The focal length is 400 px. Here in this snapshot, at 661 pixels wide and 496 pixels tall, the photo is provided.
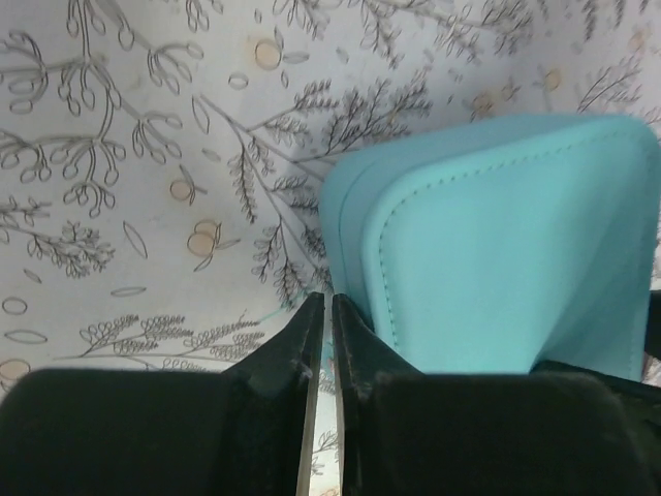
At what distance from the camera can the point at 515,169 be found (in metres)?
0.12

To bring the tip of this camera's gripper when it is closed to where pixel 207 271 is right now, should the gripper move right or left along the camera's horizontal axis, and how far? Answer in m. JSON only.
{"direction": "left", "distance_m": 0.042}

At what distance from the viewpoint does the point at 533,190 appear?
119 millimetres

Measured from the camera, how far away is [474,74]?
16.8 centimetres

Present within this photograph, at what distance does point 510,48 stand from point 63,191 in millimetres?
181

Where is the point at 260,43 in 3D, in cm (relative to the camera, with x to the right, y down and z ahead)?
(-2.4, -7.0, 13.4)

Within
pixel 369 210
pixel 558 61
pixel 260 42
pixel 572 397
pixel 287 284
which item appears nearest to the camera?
pixel 572 397

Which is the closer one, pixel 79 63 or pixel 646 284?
pixel 79 63

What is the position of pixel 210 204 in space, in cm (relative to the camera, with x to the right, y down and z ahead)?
(-4.3, -1.8, 14.1)

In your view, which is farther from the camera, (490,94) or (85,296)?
(490,94)

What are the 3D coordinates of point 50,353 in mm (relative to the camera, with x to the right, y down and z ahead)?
(-96, 34, 135)

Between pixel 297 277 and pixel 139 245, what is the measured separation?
0.06 m

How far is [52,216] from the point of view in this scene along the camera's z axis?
0.408 feet

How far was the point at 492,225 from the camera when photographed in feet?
0.39

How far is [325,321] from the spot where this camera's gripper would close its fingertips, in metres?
0.02

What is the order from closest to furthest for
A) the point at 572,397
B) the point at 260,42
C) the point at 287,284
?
1. the point at 572,397
2. the point at 260,42
3. the point at 287,284

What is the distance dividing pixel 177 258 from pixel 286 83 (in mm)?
73

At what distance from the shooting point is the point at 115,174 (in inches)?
5.03

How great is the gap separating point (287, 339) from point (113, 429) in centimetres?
6.7

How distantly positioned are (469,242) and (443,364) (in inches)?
1.63

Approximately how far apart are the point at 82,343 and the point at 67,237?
38mm

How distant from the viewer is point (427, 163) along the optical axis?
11.0cm

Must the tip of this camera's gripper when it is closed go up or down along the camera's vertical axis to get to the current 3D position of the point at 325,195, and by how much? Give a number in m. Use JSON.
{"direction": "up", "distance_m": 0.039}

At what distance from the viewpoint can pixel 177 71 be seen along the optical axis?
127mm

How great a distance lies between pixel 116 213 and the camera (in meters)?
0.13

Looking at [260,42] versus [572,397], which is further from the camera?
[260,42]

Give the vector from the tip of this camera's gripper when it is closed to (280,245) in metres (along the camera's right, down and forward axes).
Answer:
(-0.016, -0.022, 0.007)
